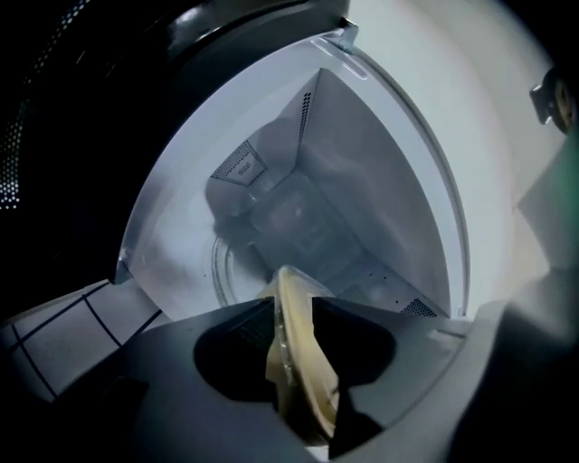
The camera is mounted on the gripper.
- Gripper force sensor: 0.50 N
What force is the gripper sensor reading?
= 0.50 N
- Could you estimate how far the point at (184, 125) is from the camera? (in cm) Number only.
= 4
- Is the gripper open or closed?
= It looks closed around a pale yellow item.
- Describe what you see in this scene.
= The camera looks into the pale interior of what appears to be an open microwave, with perforated vent areas on its walls. A gripper at the bottom of the view holds something pale yellow that looks wrapped in clear plastic. White tiles with dark lines show at the lower left.
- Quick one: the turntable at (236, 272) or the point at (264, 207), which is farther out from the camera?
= point at (264, 207)
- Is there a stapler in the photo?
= No, there isn't.
